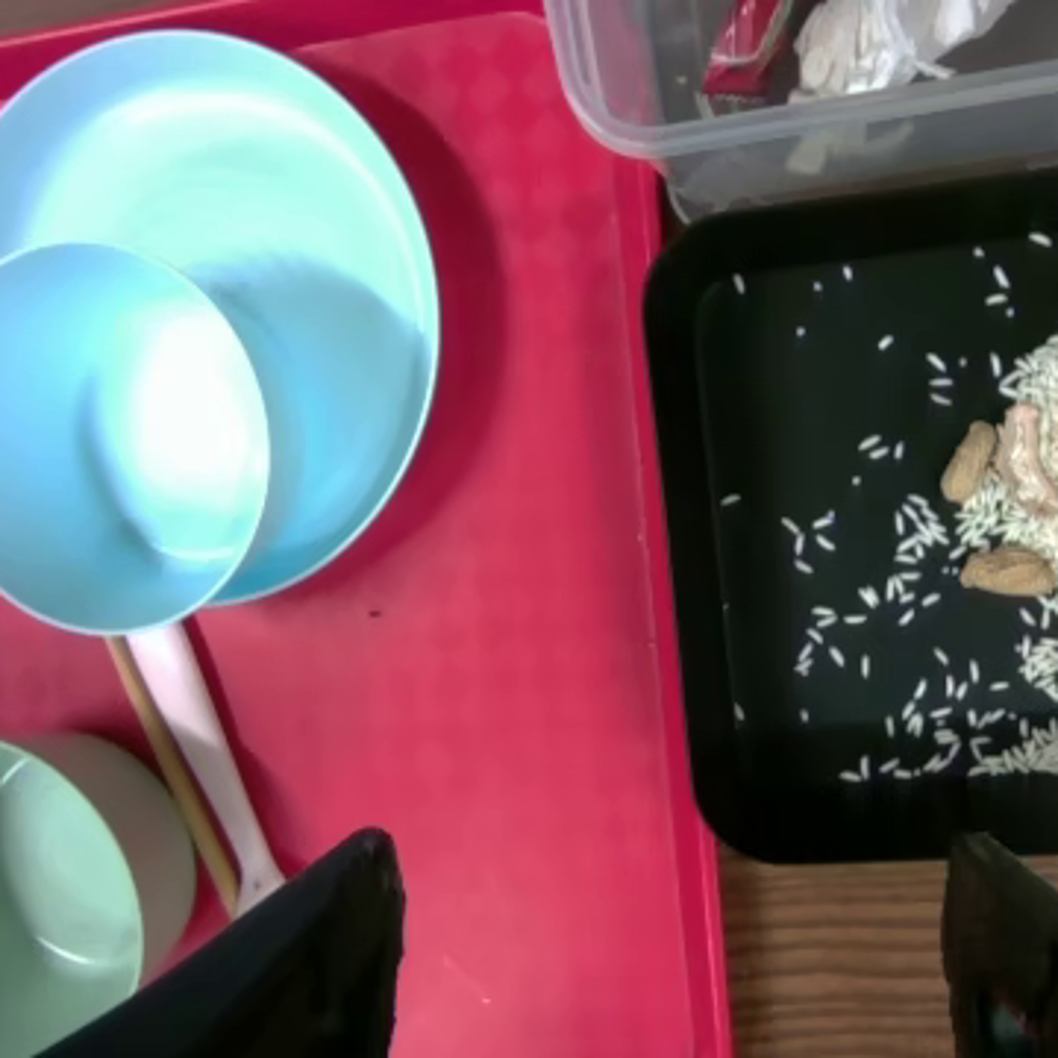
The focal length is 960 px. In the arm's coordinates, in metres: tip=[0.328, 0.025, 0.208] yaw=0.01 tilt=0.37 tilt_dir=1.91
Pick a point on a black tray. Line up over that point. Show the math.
Black tray: at (712, 589)
Spot straight below the gripper: (756, 583)
Offset right in the image ≈ -0.014 m
Offset up in the image ≈ -0.002 m
Image right, in the arm's axes = (cos(yaw), sin(yaw)) = (cos(0.01), sin(0.01)) = (1.000, 0.010)
Image up, in the arm's axes = (-sin(yaw), cos(yaw)) = (-0.010, 1.000)
Move = offset right × image right + offset up × image up = -0.014 × (1.000, 0.010) + (-0.002) × (-0.010, 1.000) = (-0.014, -0.002) m
New position = tip + move = (0.328, 0.025) + (-0.014, -0.002) = (0.314, 0.023) m
Distance to move = √((-0.014)² + (-0.002)²) = 0.014 m
Lined up already (within 0.02 m)? 0.014 < 0.02, so yes
